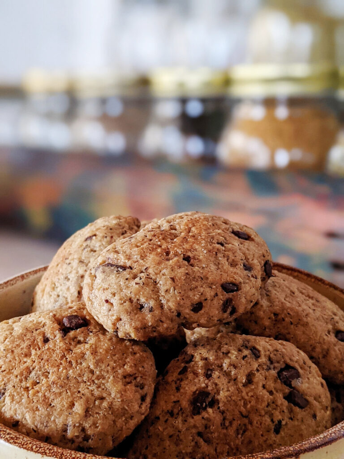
width check, the blurred glass jar at x=281, y=117 vs 20cm: is it wider
1) No 2) Yes
1
What would a ruler say the cookie at x=177, y=276 is, lengthwise?
1) 6.5cm 2) 3.6cm
1
What's the depth to the blurred glass jar at x=281, y=117?
1) 8.1cm 2) 25.5cm 3) 45.2cm 4) 14.4cm
3
